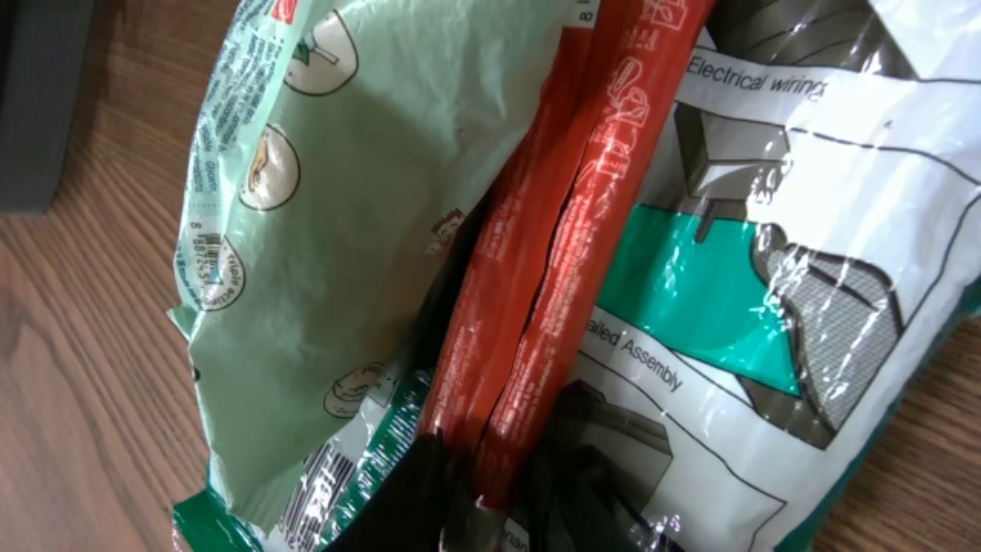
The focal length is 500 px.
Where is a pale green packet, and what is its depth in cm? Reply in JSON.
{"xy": [362, 123], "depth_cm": 6.8}
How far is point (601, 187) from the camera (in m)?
0.077
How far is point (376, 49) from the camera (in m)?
0.065
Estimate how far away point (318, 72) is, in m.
0.065
